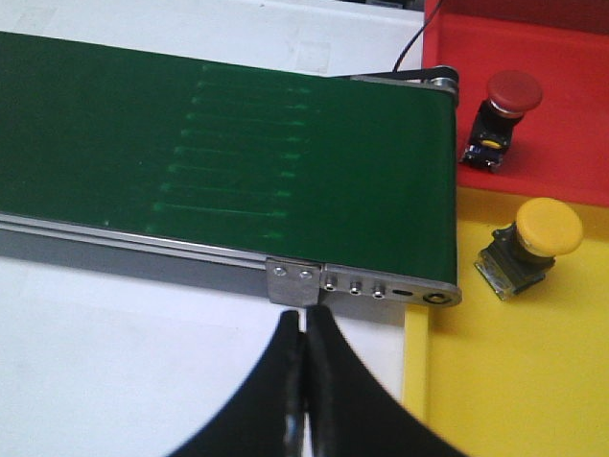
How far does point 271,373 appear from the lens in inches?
3.28

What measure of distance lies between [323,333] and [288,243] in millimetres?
181

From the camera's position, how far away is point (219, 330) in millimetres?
324

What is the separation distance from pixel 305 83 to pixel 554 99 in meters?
0.247

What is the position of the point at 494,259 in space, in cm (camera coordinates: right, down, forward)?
(12.9, 2.1, 32.5)

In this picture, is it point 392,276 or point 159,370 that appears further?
point 159,370

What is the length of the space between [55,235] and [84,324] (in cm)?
7.0

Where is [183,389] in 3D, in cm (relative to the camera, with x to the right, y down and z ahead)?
(-7.7, 10.2, 30.6)

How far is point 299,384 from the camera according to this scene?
83 millimetres

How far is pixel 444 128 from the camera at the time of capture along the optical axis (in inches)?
12.74

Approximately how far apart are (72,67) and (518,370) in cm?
37.2

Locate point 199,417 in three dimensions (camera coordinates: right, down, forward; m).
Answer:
(-0.066, 0.117, 0.298)

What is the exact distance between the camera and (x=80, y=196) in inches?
11.35

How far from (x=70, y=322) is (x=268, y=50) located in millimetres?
298

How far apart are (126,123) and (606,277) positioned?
358mm

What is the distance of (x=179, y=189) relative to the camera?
0.962 feet

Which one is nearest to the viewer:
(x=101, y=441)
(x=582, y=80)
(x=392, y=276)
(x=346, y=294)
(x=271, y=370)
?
(x=271, y=370)

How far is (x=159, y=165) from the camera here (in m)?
0.301

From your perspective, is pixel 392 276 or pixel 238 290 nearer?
pixel 392 276

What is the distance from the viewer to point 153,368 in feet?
1.020

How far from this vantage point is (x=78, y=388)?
303mm

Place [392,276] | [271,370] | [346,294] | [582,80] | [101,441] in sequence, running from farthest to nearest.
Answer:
[582,80], [346,294], [101,441], [392,276], [271,370]

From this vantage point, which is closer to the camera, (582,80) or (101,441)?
(101,441)
